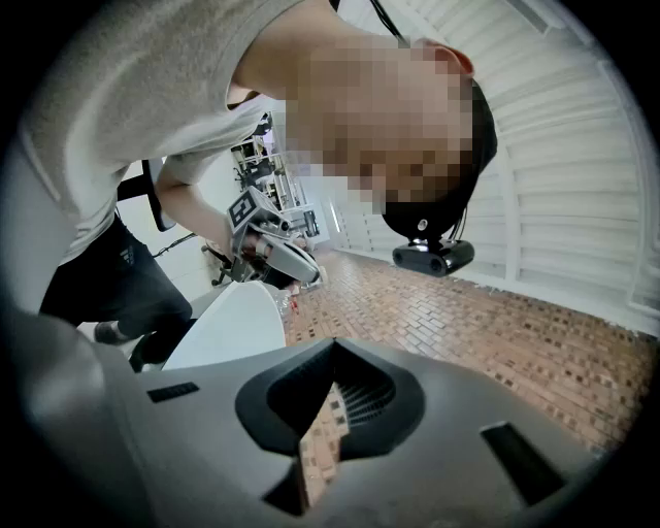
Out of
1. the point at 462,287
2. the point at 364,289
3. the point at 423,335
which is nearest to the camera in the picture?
the point at 423,335

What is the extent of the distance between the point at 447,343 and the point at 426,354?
0.495 feet

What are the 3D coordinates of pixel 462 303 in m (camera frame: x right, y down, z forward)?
(1.048, 0.334, 1.015)

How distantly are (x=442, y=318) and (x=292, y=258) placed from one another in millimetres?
1226

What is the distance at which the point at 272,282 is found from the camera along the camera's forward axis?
0.886ft

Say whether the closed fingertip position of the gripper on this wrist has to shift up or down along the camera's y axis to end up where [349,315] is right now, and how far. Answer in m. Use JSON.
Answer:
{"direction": "down", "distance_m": 0.453}

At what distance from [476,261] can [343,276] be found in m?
1.93

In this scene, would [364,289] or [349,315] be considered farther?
[364,289]

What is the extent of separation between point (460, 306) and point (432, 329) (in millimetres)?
352

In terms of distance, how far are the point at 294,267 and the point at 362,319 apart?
124.2 centimetres

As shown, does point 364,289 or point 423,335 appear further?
point 364,289

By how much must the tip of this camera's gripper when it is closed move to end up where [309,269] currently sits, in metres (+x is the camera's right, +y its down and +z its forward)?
(-0.025, -0.042, 0.115)

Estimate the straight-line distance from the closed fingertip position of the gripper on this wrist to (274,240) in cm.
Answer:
17.7

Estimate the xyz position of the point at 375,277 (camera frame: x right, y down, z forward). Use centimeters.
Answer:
(61.8, 22.2, 214.3)

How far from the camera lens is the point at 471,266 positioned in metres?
1.57

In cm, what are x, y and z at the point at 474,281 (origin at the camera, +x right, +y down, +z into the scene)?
(142.3, 18.8, 122.5)

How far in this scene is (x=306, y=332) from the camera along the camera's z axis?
4.418 feet

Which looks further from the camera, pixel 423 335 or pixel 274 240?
pixel 423 335

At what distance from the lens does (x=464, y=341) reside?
0.70 m

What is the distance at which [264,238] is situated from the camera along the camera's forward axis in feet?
0.76

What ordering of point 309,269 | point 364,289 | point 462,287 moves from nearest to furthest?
point 309,269, point 462,287, point 364,289

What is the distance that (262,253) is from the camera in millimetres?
234

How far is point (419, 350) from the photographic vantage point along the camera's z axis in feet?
2.62

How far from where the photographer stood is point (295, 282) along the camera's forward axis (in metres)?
0.27

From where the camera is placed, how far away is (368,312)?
54.26 inches

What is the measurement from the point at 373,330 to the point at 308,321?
698 mm

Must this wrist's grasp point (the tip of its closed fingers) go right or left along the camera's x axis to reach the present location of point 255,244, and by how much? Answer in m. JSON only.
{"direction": "left", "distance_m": 0.118}
